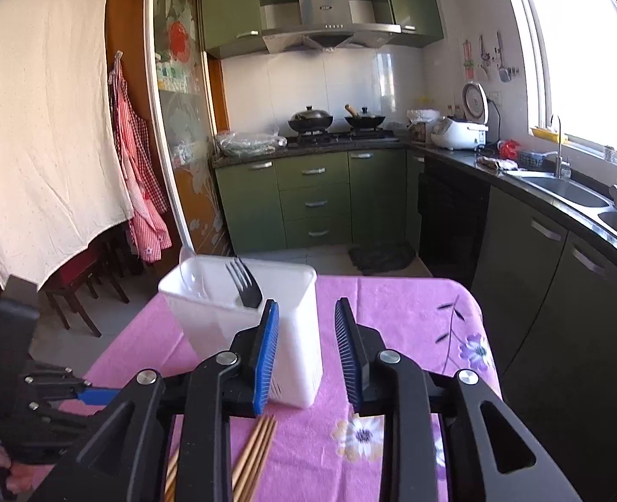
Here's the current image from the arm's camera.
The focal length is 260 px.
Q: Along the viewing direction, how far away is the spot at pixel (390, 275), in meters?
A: 1.647 m
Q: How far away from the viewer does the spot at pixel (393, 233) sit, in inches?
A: 74.4 in
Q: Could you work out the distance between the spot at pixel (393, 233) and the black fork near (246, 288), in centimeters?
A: 179.2 cm
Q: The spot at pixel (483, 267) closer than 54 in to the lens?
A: yes
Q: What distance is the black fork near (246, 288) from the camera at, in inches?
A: 9.6 in
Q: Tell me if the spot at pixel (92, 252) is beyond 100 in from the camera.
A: no
